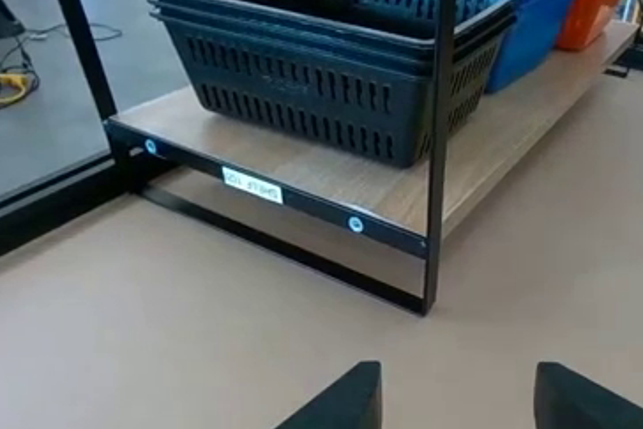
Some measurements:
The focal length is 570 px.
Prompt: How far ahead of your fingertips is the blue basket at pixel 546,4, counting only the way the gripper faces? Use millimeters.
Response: About 328 millimeters along the axis.

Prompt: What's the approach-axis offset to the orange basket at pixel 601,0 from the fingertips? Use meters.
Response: 0.403 meters or so.

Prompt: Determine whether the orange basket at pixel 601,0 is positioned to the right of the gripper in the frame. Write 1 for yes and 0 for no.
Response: 1

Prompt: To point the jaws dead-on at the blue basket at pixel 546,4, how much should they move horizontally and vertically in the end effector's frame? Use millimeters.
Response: Go 82 millimeters right and 103 millimeters up.

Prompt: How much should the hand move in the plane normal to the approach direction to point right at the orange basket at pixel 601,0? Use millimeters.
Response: Go 141 millimeters right and 115 millimeters up.

